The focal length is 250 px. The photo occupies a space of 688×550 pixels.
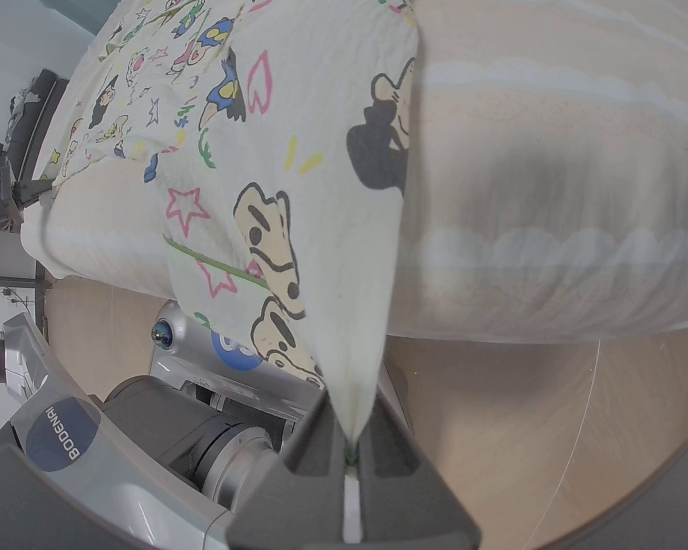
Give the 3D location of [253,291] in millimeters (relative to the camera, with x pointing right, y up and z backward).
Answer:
(-37, -7, -97)

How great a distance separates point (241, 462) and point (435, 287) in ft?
0.748

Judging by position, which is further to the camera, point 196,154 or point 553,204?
point 196,154

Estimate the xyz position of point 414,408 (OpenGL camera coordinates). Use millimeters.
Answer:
(153, -297, -502)

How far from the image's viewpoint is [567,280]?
0.251 feet

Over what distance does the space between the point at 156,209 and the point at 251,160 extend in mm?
65

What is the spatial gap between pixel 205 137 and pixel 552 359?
66.8cm

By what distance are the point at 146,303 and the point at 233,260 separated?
90.9 cm

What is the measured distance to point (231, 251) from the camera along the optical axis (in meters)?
0.098

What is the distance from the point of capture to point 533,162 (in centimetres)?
7.4

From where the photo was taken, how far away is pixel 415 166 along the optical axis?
87 millimetres

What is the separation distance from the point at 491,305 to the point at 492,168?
54 mm

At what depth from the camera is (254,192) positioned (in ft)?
0.277

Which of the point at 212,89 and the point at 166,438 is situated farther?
the point at 166,438

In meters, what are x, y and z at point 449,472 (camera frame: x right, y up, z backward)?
(0.254, -0.485, -0.485)

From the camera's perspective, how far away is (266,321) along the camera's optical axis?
9.8 cm

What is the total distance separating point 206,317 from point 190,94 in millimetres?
142

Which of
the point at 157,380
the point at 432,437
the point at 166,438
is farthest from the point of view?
the point at 432,437

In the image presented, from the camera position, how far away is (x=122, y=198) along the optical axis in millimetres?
142

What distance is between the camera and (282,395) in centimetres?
29.8

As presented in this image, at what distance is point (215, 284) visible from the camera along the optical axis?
10.2cm

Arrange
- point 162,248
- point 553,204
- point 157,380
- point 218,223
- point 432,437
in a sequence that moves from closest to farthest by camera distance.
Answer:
point 553,204, point 218,223, point 162,248, point 157,380, point 432,437

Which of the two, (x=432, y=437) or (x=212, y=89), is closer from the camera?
(x=212, y=89)
